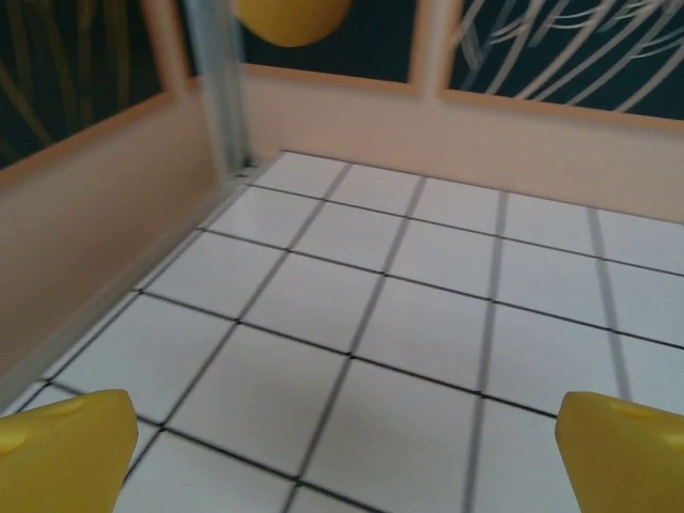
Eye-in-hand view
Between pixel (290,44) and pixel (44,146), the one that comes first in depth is pixel (44,146).
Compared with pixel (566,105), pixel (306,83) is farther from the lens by 3.3 inches.
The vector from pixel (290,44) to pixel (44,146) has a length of 11.5 inches.
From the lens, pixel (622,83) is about 16.3 inches away.
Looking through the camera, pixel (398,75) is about 19.0 inches away.
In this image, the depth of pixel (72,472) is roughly 3.0 inches.
